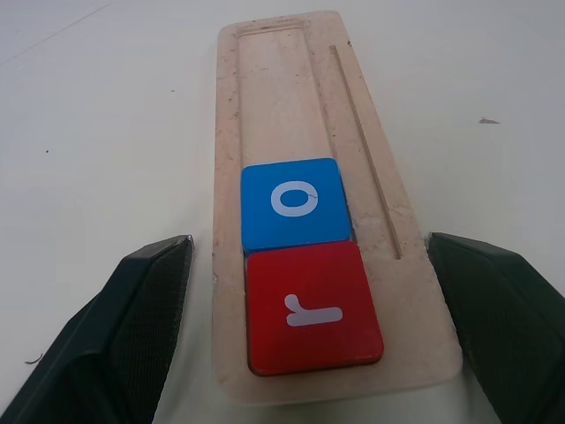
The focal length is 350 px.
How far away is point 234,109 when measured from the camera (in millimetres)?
127

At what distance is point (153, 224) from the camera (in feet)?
0.39

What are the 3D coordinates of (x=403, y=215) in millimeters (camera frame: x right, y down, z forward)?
(33, 1, 96)

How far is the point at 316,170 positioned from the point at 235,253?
1.35 inches

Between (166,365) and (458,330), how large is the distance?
68mm

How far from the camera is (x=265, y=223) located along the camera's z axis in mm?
94

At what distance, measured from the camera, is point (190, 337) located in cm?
9.5

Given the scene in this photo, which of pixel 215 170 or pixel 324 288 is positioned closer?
pixel 324 288

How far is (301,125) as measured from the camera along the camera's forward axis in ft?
0.40

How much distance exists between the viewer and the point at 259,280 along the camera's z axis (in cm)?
8.4

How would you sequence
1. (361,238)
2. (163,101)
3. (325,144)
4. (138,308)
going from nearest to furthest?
(138,308), (361,238), (325,144), (163,101)

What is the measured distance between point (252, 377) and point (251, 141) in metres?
0.07

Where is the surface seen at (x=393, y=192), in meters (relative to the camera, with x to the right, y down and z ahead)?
(0.031, -0.005, 0.100)

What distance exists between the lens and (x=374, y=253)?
0.297ft

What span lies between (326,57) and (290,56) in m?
0.02

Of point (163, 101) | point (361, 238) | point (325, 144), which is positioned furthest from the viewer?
point (163, 101)

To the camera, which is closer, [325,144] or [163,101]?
[325,144]

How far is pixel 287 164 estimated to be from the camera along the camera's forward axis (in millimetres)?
106

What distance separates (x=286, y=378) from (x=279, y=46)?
13.0 centimetres

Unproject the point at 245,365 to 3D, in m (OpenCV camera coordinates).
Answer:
(-0.009, 0.034, 0.076)

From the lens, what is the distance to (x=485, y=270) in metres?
0.07

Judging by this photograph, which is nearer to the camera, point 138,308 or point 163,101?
point 138,308

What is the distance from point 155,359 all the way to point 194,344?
0.02 metres
